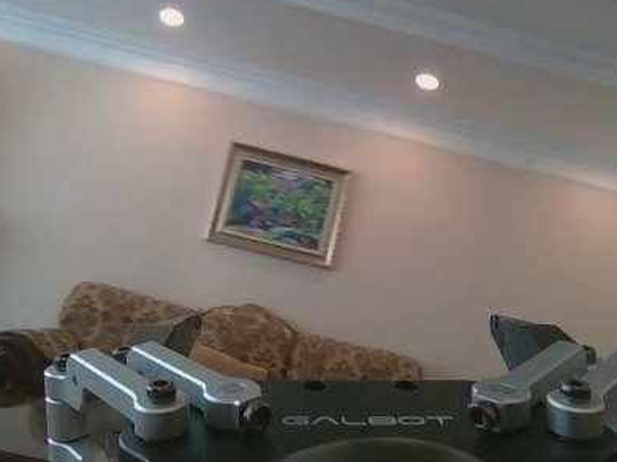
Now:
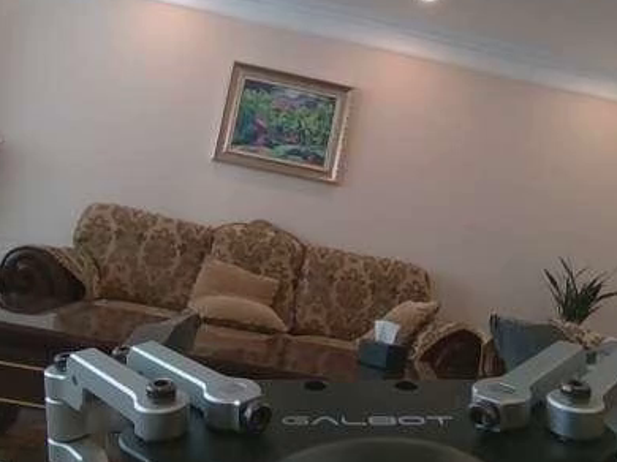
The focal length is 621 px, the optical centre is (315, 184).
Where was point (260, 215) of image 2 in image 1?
[251, 299]
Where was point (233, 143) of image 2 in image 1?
[227, 223]
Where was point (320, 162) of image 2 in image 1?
[315, 245]
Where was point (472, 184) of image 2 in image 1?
[469, 272]
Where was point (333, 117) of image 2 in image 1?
[329, 201]
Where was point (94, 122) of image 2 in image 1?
[89, 198]
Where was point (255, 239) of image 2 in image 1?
[245, 325]
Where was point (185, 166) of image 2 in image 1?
[178, 246]
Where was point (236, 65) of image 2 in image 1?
[234, 145]
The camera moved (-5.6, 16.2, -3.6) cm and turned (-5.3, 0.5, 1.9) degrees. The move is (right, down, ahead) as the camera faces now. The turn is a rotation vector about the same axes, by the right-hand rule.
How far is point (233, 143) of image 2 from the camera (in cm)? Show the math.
In image 1: (227, 223)
Lens distortion: small
Corrected for the turn = (227, 223) rotated by (5.3, -0.5, -1.9) degrees = (222, 169)
Disparity in y = 169 - 143 = 26 px
Pixels from centre = 169 - 184 = -15 px
Depth = (focal length * move down - pixels from centre * move ahead) / disparity = (621 * 16.2 - (-15) * (-3.6)) / 26 = (10060.2 - 54) / 26 = 10006.2 / 26 = 384.9 cm
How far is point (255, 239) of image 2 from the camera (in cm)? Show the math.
In image 1: (245, 325)
Lens distortion: small
Corrected for the turn = (245, 325) rotated by (5.3, -0.5, -1.9) degrees = (244, 268)
Disparity in y = 268 - 239 = 29 px
Pixels from centre = 268 - 184 = 84 px
Depth = (focal length * move down - pixels from centre * move ahead) / disparity = (621 * 16.2 - 84 * (-3.6)) / 29 = (10060.2 - (-302.4)) / 29 = 10362.6 / 29 = 357.3 cm
